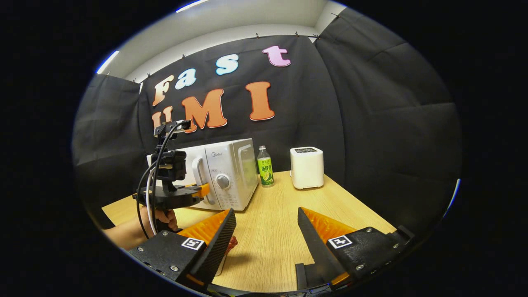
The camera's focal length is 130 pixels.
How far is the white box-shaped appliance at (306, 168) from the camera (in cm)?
48.8
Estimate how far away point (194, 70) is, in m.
0.74
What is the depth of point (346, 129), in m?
0.70
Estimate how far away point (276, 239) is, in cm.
23.8
